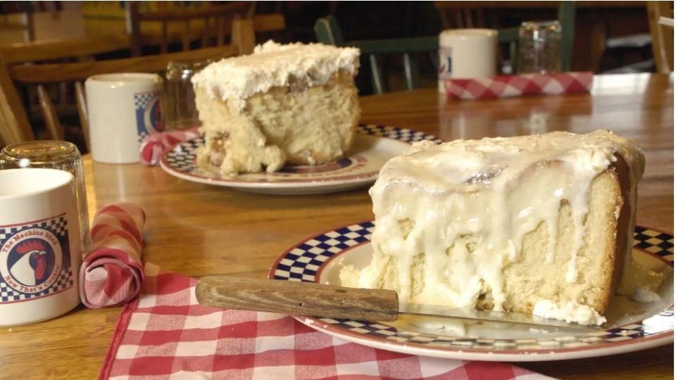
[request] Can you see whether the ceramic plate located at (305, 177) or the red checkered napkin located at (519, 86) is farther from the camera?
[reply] the red checkered napkin
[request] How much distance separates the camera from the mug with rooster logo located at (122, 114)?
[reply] 127.7 centimeters
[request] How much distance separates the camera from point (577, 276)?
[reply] 86.9 centimeters
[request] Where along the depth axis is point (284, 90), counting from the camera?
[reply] 120.6 centimeters
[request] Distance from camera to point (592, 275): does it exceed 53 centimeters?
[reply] yes
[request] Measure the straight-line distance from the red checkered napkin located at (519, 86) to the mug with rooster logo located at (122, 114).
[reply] 51.6 centimeters
